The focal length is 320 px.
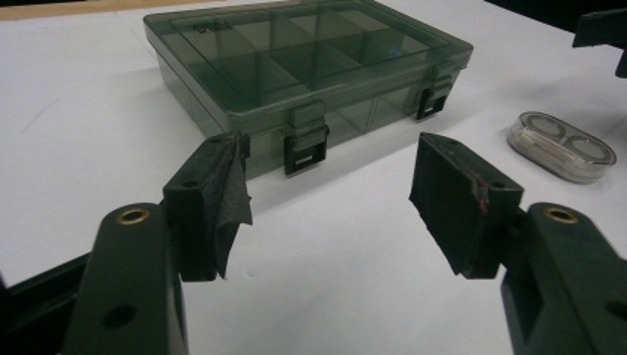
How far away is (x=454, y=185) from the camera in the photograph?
9.1 cm

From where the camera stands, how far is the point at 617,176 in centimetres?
34.5

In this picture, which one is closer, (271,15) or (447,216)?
(447,216)

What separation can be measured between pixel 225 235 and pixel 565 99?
0.56 metres

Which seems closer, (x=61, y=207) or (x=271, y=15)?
(x=61, y=207)

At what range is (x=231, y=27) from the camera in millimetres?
379

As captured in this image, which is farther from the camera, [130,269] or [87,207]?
[87,207]

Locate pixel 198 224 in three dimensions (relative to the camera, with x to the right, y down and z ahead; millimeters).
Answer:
(-28, 11, 79)

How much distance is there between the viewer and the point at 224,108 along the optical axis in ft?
0.75

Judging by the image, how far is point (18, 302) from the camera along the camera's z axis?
6.4 cm

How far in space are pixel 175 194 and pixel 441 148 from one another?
77mm

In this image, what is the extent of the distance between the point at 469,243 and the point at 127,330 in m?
0.08

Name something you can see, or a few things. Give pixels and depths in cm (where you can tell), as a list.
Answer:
- box [296, 61]
- case [562, 145]: 33.0 cm

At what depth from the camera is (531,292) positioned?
0.07 meters

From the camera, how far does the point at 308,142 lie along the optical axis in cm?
27.3

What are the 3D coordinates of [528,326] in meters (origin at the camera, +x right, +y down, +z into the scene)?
(0.046, 0.032, 0.068)

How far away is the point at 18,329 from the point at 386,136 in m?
0.33

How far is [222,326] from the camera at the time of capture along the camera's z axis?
187mm
